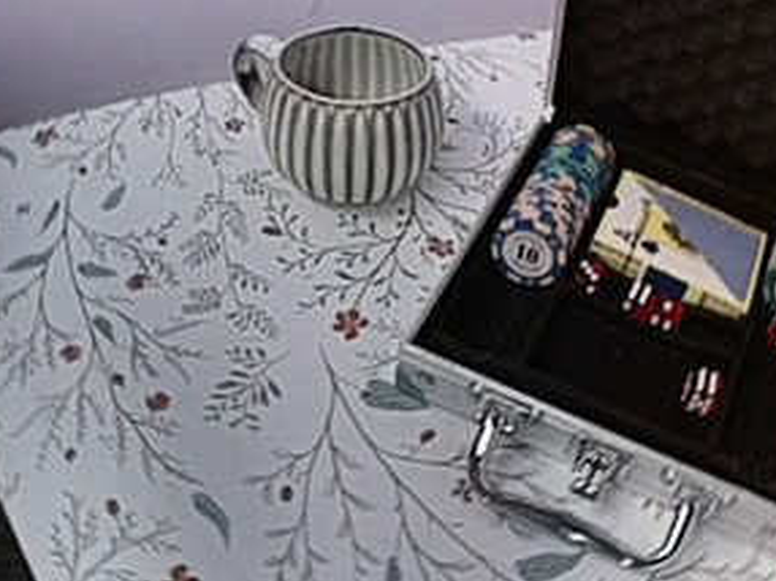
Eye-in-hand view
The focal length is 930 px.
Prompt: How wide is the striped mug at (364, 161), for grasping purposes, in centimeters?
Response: 9.8 centimeters

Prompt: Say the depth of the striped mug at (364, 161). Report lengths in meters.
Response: 0.468 meters

